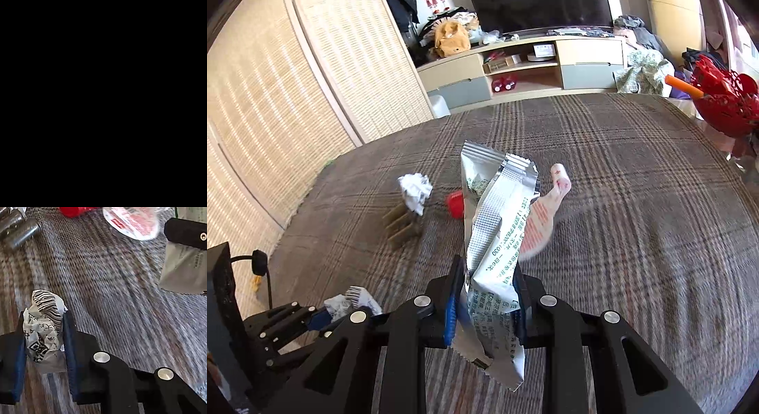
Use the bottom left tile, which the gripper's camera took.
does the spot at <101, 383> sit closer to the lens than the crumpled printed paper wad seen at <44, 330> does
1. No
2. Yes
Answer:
2
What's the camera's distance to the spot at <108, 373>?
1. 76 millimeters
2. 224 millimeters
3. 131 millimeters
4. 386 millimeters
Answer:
1
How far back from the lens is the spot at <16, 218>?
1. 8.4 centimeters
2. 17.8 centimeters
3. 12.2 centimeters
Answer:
2
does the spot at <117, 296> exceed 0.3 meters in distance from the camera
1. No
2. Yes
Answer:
1
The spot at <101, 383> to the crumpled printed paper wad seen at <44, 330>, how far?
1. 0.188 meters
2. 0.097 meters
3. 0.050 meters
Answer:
3
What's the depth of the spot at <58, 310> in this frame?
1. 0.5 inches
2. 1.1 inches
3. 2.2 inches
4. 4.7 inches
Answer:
4
